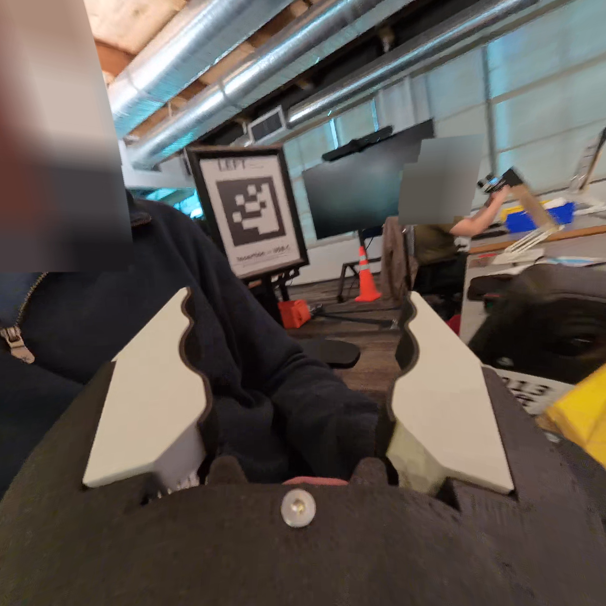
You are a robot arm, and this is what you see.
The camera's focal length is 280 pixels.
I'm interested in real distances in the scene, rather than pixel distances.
measured distance point column 364, row 259 to point column 509, row 3 ... 3.0 m
point column 364, row 259 distance from viewpoint ... 3.7 m
distance between point column 139, row 160 and point column 366, row 342 ... 4.3 m
estimated depth of point column 348, row 294 ... 4.5 m
Euclidean point column 258, row 14–point column 348, row 294 ... 3.2 m
camera depth of point column 441, row 50 ... 3.5 m
